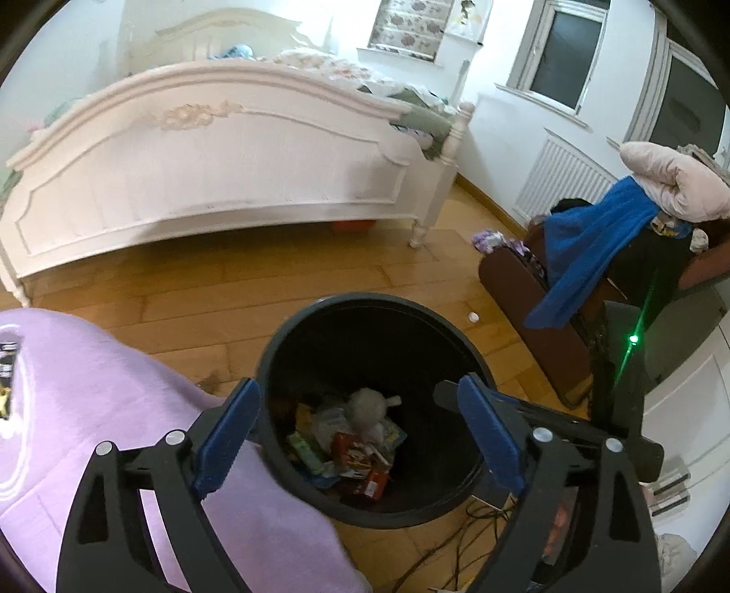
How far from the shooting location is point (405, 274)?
1.141 metres

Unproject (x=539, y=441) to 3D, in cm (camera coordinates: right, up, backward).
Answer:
(5.7, -4.3, -6.8)

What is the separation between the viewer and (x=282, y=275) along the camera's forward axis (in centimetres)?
98.2

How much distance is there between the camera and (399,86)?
847mm

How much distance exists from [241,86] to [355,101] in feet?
1.109

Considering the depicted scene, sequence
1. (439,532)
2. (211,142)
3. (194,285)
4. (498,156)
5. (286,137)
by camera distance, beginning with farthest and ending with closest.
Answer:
1. (498,156)
2. (194,285)
3. (286,137)
4. (211,142)
5. (439,532)

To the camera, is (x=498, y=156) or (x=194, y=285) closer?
(x=194, y=285)

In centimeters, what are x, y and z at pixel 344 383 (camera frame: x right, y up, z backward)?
(-2.7, -14.0, -48.7)

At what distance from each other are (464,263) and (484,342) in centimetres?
48.1

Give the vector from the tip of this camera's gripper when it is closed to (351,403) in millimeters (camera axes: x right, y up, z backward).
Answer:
(-13, -139, -343)

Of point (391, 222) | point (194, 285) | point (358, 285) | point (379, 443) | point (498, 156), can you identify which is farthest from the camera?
point (498, 156)

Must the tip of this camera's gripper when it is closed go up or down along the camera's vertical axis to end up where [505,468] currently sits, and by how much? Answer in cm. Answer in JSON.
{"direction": "down", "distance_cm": 1.9}

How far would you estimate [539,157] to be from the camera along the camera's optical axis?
4.172 feet

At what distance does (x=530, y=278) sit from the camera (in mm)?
959

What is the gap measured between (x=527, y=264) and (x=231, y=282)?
3.704 feet

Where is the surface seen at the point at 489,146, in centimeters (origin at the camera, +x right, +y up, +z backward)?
(97.5, 118.8, -170.8)

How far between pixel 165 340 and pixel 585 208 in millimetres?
1373

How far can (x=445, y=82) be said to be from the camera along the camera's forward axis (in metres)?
1.773

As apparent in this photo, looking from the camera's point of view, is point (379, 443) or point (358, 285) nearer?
point (379, 443)

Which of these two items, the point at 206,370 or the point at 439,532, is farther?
the point at 206,370

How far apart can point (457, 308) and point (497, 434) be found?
1.051m

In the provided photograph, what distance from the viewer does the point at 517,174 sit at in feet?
5.077

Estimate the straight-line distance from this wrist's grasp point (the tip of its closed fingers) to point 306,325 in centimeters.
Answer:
21.0

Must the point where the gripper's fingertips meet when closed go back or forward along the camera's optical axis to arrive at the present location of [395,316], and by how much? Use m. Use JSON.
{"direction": "forward", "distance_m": 0.257}

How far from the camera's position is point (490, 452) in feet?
0.272

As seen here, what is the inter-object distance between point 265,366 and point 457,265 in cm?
119.3

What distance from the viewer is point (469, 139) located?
186.1 cm
